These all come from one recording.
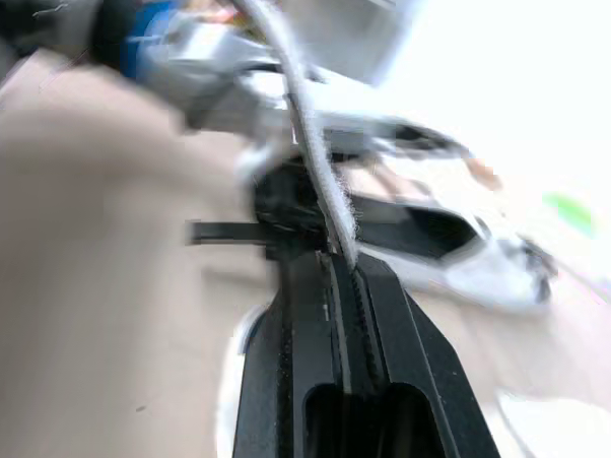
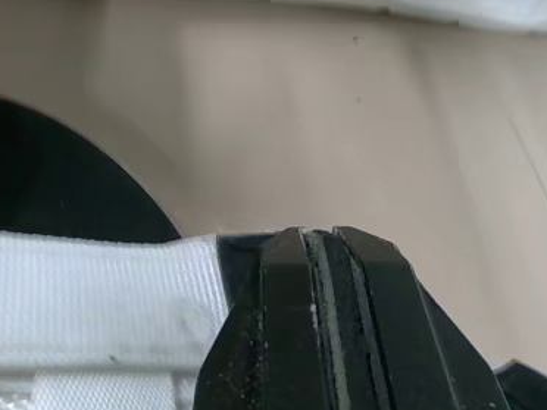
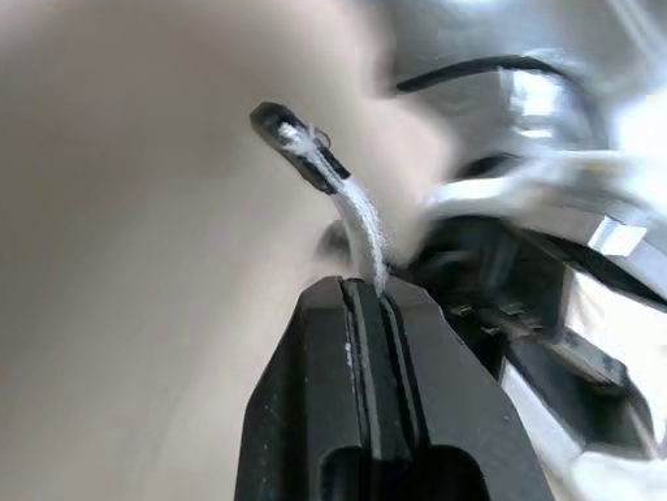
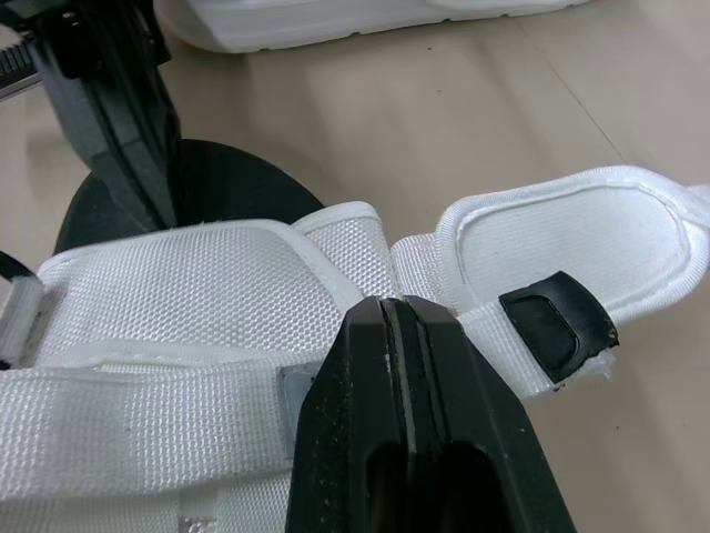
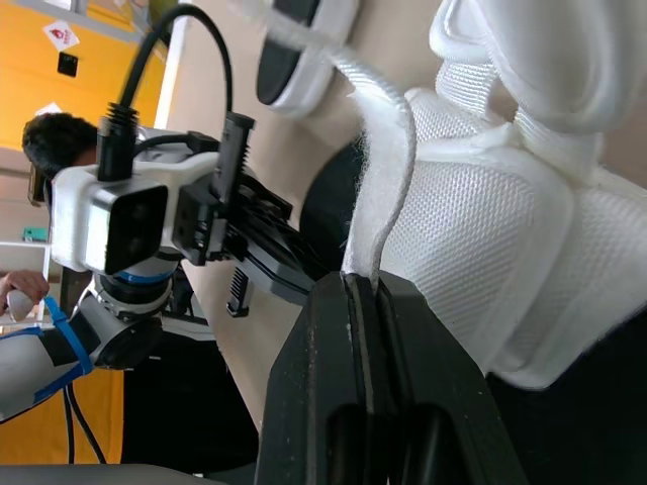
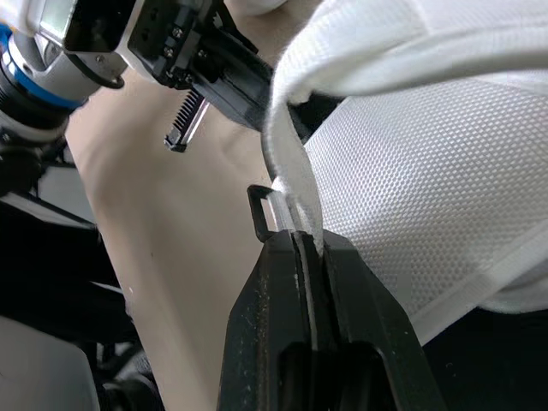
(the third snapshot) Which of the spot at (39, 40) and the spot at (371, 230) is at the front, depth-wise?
spot at (371, 230)
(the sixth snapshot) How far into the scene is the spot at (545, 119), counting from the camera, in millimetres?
79
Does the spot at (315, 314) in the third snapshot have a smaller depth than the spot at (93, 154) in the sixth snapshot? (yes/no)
Yes
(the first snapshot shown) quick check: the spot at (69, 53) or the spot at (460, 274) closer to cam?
spot at (69, 53)
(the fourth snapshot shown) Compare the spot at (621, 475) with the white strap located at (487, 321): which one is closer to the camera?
white strap located at (487, 321)
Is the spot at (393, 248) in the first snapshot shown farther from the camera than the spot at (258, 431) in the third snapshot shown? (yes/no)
Yes
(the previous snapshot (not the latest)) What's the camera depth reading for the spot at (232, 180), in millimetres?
201
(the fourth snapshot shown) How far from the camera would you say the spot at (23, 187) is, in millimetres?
173
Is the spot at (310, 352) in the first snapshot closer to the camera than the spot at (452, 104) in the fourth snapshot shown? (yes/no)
Yes
